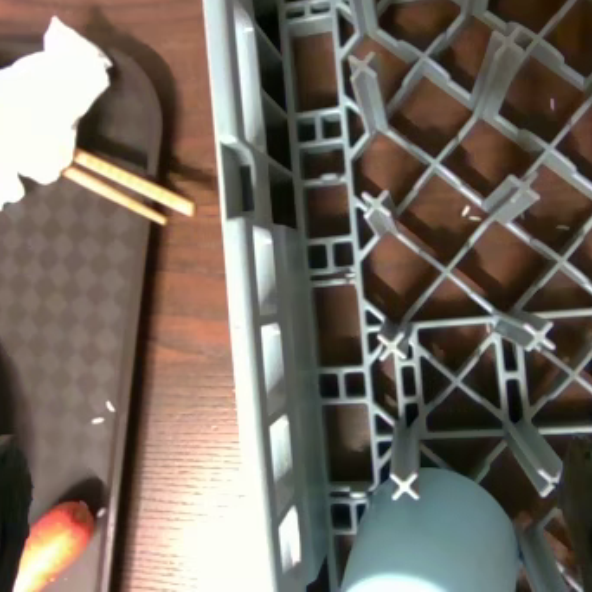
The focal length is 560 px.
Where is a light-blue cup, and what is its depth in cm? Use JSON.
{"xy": [430, 532], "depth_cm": 21.6}
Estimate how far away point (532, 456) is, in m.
0.219
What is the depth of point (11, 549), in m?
0.090
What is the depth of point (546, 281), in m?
0.268
